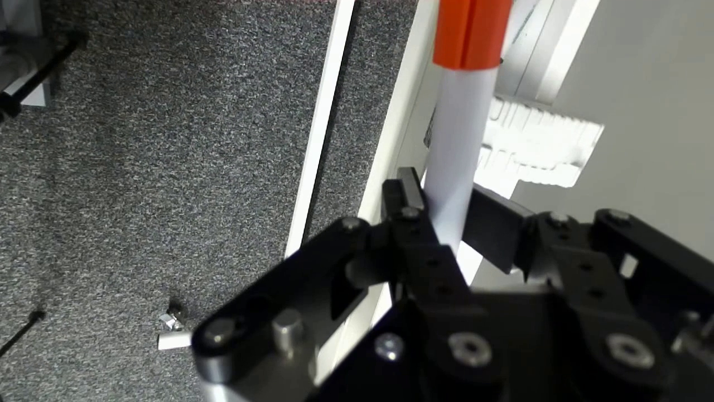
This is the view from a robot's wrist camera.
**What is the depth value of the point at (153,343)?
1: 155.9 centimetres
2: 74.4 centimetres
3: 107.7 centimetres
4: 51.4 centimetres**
3

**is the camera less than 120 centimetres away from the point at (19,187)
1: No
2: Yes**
2

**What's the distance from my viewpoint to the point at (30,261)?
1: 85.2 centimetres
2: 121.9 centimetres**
1

